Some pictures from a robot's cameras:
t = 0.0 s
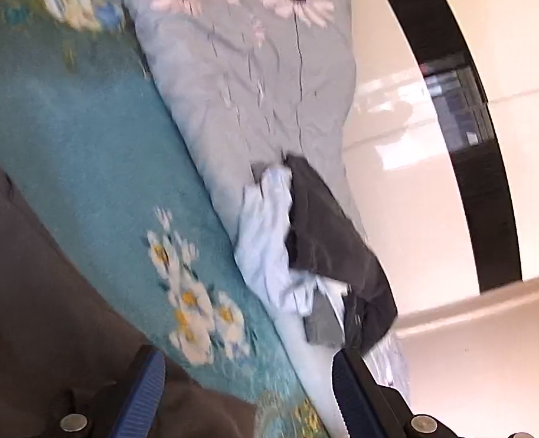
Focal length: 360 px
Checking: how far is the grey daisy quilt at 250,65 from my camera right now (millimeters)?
Roughly 666 millimetres.
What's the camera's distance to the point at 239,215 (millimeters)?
530 millimetres.
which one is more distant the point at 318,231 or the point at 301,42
The point at 301,42 sits farther back.
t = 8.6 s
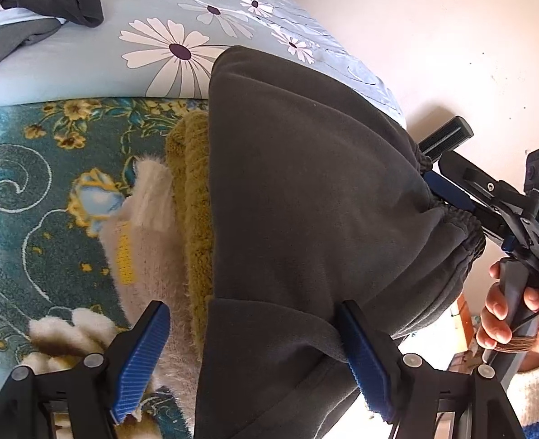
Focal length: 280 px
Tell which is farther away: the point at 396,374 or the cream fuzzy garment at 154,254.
I think the cream fuzzy garment at 154,254.
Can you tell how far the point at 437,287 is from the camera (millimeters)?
It's roughly 141 millimetres from the lens.
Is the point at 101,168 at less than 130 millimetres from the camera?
no
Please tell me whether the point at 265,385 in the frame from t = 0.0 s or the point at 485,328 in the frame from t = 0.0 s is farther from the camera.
My answer is the point at 485,328 in the frame from t = 0.0 s.
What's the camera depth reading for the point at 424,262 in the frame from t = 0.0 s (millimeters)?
That's 2025 millimetres.
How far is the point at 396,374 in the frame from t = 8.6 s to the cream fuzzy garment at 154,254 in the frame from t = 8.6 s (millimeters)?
I'd say 153 millimetres.
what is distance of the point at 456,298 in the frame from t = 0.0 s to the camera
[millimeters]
2054 millimetres, roughly.
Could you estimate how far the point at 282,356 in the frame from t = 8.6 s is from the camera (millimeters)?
The point at 282,356 in the frame from t = 8.6 s sits about 95 millimetres away.
